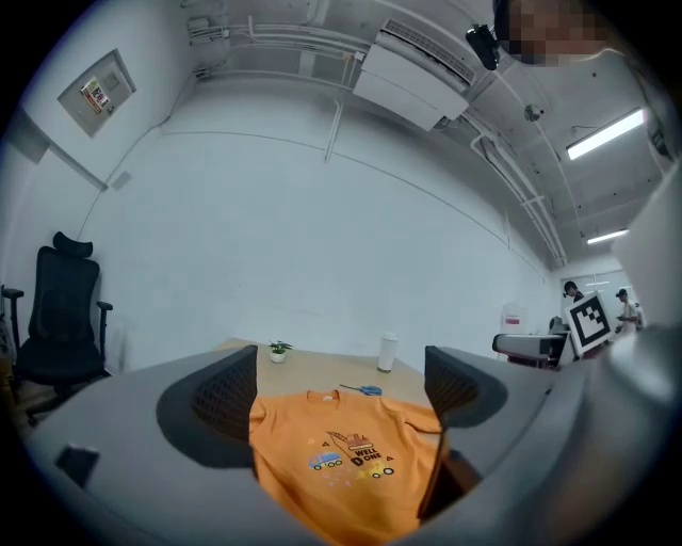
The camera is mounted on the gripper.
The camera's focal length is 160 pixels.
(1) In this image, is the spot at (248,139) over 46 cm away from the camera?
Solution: yep
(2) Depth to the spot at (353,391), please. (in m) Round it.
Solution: about 0.49 m
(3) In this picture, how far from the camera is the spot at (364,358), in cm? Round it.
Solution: about 88 cm
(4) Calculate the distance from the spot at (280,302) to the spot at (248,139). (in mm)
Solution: about 1228 mm
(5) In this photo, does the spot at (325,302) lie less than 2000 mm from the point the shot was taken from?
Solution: yep
